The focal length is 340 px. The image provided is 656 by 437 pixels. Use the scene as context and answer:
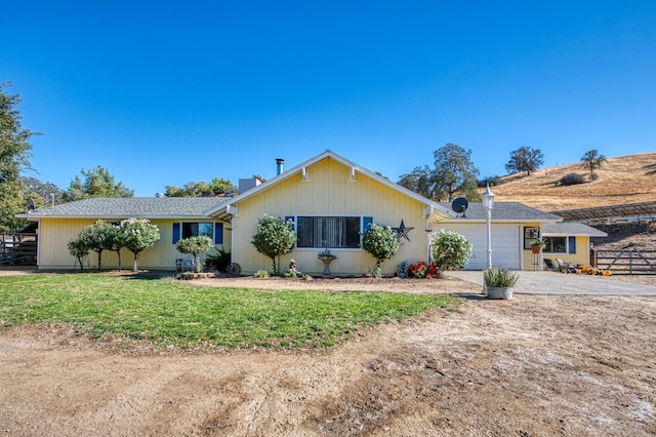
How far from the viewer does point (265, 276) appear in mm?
11594

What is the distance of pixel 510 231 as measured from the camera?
659 inches

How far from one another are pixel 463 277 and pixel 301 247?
6.06 metres

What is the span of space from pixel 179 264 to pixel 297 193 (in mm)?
5459

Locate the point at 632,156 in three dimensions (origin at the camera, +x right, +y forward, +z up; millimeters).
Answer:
(62142, 68625, 12637)

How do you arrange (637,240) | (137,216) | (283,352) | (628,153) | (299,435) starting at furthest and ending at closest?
(628,153) > (637,240) > (137,216) > (283,352) > (299,435)

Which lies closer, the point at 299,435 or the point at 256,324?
the point at 299,435

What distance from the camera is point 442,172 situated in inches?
1727

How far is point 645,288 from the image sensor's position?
9820 millimetres

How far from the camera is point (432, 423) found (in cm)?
257

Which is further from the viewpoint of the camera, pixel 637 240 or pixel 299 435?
pixel 637 240

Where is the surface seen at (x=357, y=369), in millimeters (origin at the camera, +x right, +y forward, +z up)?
(311, 3584, -1609)

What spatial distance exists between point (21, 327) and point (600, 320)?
939 cm

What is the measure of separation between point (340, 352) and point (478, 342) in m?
1.92

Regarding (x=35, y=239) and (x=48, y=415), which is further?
(x=35, y=239)

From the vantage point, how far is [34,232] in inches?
742

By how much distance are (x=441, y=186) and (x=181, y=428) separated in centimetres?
4484

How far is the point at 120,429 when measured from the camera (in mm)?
2488

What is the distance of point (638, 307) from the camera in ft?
22.7

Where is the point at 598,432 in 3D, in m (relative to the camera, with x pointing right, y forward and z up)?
(1.96, 2.45, -1.55)

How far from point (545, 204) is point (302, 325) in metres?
47.0

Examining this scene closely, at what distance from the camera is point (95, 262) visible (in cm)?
1522

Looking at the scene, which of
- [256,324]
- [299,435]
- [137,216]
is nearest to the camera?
[299,435]
